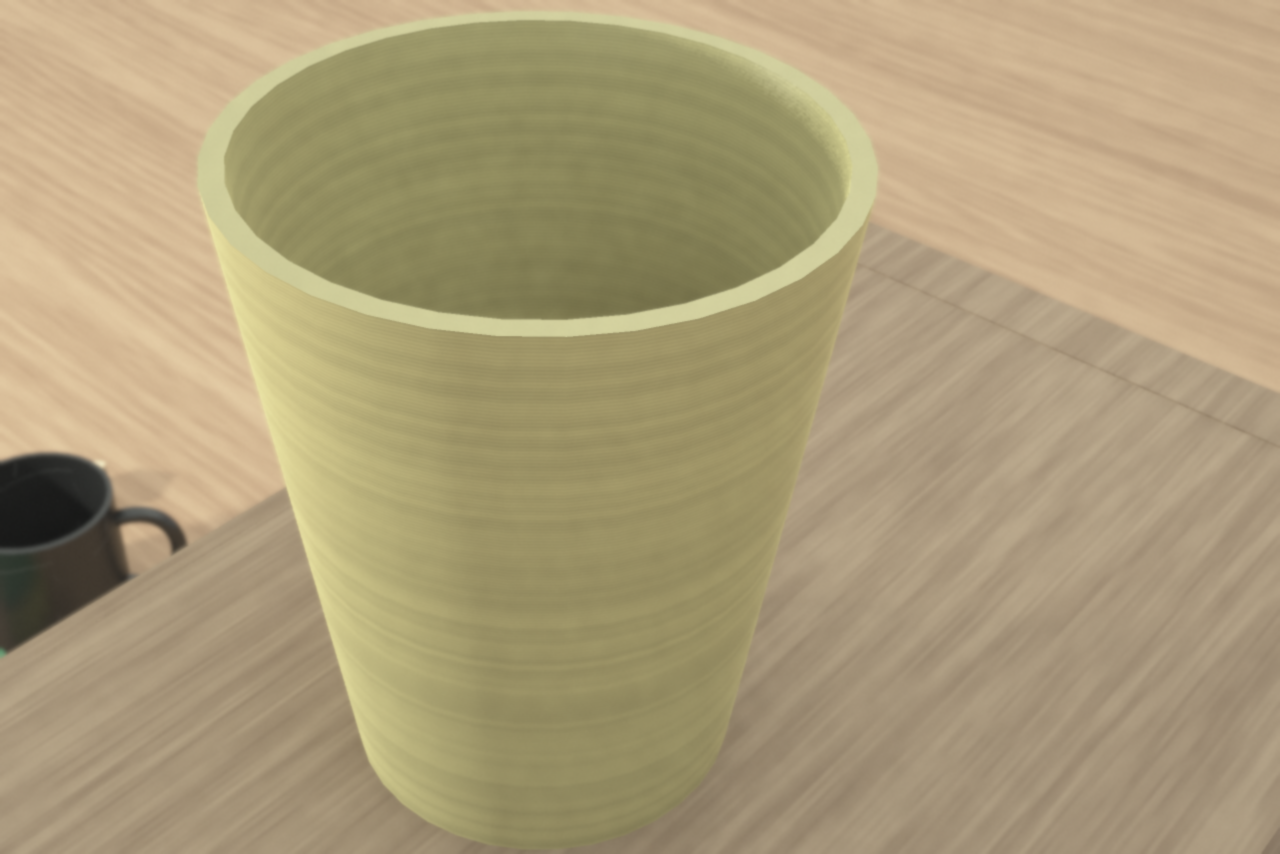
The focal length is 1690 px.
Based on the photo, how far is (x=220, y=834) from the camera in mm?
233

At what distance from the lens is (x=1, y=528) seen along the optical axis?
100.1 cm

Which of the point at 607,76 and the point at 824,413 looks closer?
the point at 607,76

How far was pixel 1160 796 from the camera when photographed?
0.800ft

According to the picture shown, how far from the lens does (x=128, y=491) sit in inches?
43.27

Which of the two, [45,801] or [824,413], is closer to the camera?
[45,801]

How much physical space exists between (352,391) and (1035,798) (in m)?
0.12

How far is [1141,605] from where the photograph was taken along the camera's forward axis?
0.28 m

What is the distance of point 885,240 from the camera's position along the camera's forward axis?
36.5 cm

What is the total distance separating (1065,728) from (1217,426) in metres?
0.09

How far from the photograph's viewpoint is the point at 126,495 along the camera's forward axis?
109.6 cm

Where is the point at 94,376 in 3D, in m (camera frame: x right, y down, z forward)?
(-0.387, -0.036, 1.199)

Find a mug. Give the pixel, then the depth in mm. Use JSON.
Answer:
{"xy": [73, 563], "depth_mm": 938}

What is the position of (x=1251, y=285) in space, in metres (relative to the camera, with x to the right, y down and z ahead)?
(0.487, -0.113, 1.344)

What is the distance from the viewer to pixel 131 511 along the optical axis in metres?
0.96

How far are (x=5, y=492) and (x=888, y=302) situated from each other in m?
0.77

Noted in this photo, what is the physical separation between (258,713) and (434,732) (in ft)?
0.15

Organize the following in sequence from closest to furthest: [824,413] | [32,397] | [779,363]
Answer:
[779,363]
[824,413]
[32,397]
